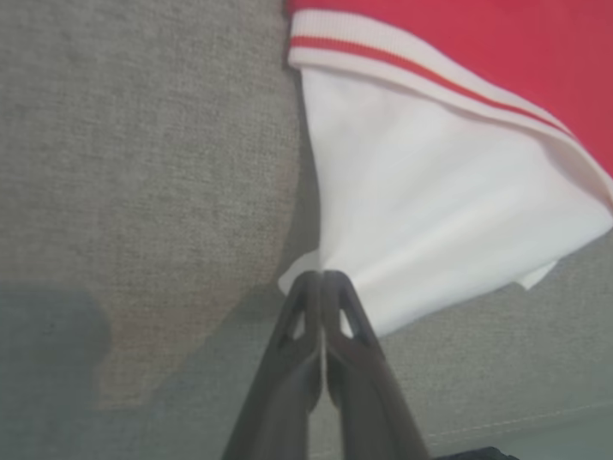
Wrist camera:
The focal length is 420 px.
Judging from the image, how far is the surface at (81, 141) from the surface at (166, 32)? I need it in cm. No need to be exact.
Around 4 cm.
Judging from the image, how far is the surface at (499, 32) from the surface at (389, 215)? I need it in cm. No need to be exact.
Around 9 cm.
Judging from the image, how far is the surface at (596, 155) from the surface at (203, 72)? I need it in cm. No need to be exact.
Around 17 cm.
